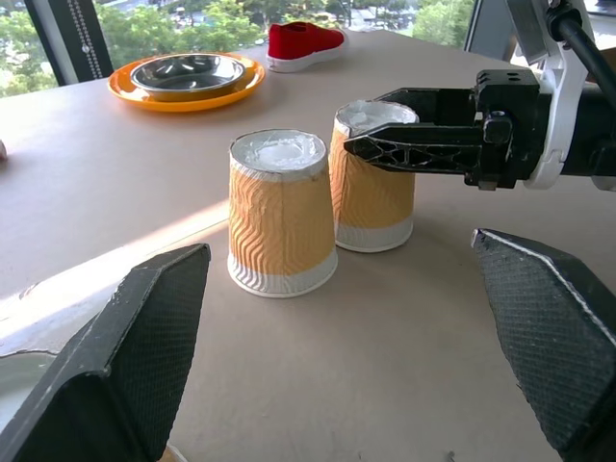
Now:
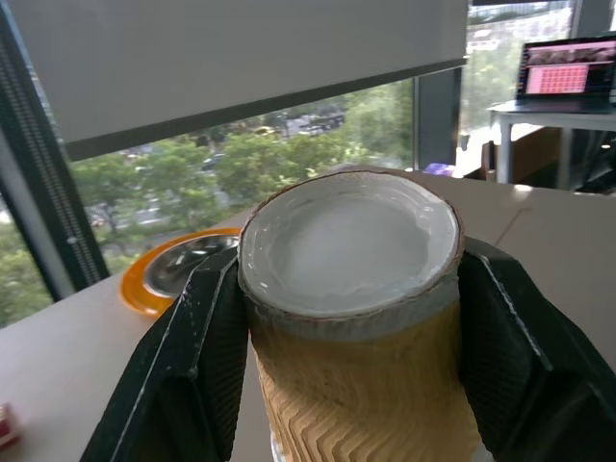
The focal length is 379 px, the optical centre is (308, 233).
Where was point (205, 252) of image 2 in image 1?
[193, 68]
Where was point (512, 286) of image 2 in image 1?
on the gripper
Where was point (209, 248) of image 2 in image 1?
[197, 65]
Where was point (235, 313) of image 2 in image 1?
on the gripper
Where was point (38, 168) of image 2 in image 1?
out of view
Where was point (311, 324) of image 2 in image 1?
moved
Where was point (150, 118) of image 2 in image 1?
out of view
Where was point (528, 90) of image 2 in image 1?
out of view
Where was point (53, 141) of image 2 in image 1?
out of view
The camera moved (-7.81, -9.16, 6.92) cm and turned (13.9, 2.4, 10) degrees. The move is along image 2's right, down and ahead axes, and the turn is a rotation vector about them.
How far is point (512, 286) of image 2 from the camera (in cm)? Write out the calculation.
In image 1: it moves with the camera, so can't triangulate
Estimated depth: about 6.6 cm
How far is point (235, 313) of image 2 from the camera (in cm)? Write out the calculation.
In image 1: it moves with the camera, so can't triangulate
Estimated depth: about 8.2 cm
